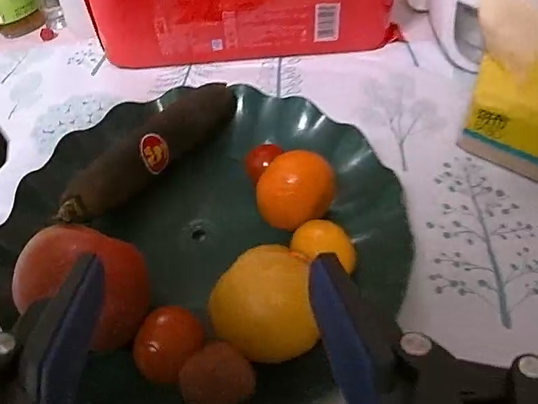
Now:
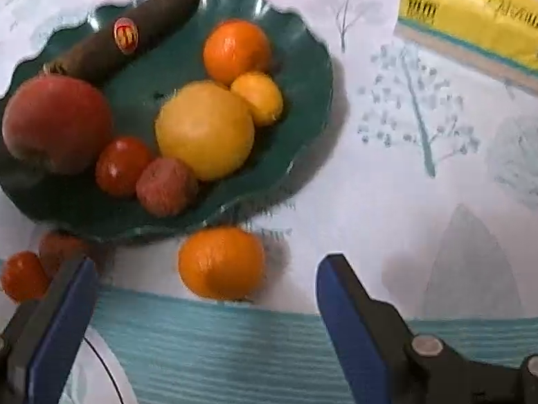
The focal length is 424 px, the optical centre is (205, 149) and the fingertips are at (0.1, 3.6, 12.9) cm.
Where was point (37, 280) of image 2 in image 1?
out of view
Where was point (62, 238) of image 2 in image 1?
out of view
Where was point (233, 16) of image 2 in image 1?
[279, 128]
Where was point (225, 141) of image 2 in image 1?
[292, 321]
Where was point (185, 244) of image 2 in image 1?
out of view
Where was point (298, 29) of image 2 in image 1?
[359, 150]
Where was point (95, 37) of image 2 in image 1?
[117, 153]
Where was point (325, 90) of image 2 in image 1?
[399, 233]
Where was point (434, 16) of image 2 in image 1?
[504, 129]
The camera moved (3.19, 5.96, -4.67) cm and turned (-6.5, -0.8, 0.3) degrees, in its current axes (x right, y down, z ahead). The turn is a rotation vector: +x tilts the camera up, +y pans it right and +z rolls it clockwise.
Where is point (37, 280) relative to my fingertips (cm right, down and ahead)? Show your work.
Match in image 1: out of view, so can't triangulate
Depth ~ 19.8 cm
Right of the camera ~ -8.7 cm
Down from the camera ~ 6.7 cm
From the fingertips = (right, down, depth) - fingertips = (-8.7, 6.7, 19.8) - (0.1, 3.6, 12.9) = (-8.8, 3.1, 6.9) cm
Would closing now pinch that exact spot? no
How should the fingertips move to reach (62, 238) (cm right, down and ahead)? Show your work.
Match in image 1: out of view, so can't triangulate
Depth ~ 20.2 cm
Right of the camera ~ -7.2 cm
Down from the camera ~ 4.5 cm
From the fingertips = (right, down, depth) - fingertips = (-7.2, 4.5, 20.2) - (0.1, 3.6, 12.9) = (-7.3, 0.9, 7.3) cm
Would closing now pinch that exact spot? no
